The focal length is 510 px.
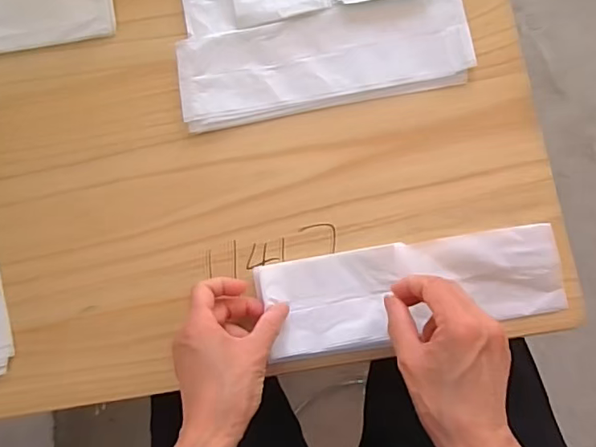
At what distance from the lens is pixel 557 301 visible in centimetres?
42.9

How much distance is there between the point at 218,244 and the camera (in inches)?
18.08

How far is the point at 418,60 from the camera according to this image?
17.46 inches

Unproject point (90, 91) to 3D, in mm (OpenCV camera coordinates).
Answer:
(-197, -125, 468)

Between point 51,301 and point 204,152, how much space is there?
0.195 m

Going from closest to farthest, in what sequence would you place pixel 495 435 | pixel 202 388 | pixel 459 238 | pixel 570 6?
1. pixel 495 435
2. pixel 202 388
3. pixel 459 238
4. pixel 570 6

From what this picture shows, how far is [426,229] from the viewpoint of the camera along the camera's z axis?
44.3 cm

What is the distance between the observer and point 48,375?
0.463m

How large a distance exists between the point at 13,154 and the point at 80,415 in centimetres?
62.5

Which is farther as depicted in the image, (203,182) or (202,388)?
(203,182)

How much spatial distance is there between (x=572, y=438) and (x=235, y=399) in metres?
0.723

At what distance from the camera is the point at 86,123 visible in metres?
0.474

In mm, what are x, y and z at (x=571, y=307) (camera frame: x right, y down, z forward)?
(227, 69, 433)

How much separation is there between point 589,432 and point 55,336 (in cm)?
82.4

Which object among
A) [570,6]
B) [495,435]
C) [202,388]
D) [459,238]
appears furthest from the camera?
[570,6]

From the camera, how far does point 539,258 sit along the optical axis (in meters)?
0.428

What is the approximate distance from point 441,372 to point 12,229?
395 millimetres

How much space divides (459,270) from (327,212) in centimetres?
12.2

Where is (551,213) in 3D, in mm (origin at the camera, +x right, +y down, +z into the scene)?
(213, -9, 431)

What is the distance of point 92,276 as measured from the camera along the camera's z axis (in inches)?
18.35

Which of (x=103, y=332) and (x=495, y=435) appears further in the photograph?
(x=103, y=332)

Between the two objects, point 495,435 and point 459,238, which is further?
point 459,238

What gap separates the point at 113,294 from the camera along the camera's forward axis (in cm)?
46.3
